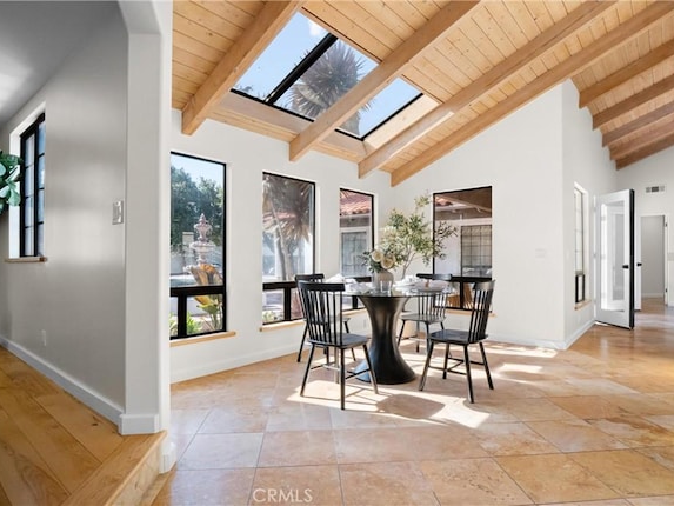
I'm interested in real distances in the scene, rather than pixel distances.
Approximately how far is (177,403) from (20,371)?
1.35m

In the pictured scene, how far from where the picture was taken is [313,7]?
3149 millimetres

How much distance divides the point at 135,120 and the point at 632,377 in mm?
4455

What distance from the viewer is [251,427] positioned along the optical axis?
2671 mm

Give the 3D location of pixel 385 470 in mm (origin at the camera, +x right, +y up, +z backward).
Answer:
(245, -1107, -2160)

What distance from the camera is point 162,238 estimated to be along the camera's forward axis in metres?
2.16

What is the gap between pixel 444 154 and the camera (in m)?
5.87

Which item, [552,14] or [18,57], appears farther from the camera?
[552,14]

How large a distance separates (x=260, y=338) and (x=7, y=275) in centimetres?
257

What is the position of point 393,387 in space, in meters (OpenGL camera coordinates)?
(0.47, -1.12, -3.52)

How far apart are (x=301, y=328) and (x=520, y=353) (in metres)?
2.47

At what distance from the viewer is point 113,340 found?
7.43 feet

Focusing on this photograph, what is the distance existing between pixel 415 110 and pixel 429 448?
3.83m

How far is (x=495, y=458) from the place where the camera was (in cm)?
230

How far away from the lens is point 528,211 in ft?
17.2

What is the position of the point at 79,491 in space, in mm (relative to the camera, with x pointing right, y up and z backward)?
(-999, -923, -1615)

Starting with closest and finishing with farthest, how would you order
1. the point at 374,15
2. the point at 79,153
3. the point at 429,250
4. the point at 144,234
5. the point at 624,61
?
the point at 144,234
the point at 79,153
the point at 374,15
the point at 429,250
the point at 624,61

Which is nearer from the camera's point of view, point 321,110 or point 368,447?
point 368,447

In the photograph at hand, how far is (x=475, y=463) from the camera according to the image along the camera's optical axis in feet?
7.38

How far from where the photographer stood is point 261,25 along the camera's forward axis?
9.56 ft

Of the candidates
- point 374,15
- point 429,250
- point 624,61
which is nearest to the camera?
point 374,15

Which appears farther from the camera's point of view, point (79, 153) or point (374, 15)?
point (374, 15)

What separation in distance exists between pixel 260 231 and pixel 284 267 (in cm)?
60
